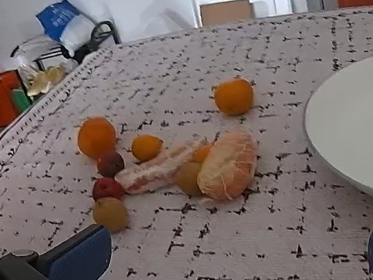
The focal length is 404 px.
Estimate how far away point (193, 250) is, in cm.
25.8
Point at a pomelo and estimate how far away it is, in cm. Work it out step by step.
Pixel: (228, 165)
Edge pixels: (208, 154), (254, 178)
Apparent size = √((254 − 208)² + (178 − 154)²) = 52 px
Physical size ≈ 3.9 cm
Distance = focal length × physical size / apparent size = 404 × 3.9 / 52 = 30.3 cm
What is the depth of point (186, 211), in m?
0.293
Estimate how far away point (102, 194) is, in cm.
30.8
